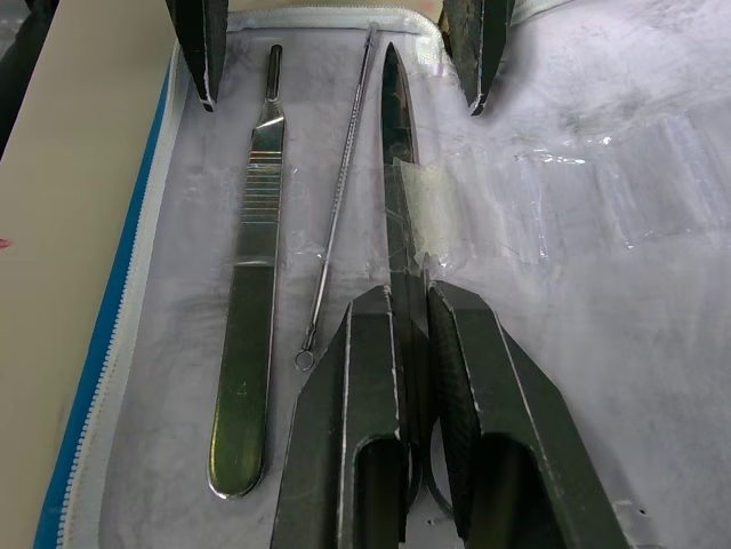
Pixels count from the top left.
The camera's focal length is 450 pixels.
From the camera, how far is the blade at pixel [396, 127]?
Around 11.6 cm

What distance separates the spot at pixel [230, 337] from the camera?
Around 9.0 cm

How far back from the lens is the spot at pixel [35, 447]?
Around 8.3 cm

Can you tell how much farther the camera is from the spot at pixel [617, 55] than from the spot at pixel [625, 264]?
Around 2.4 cm

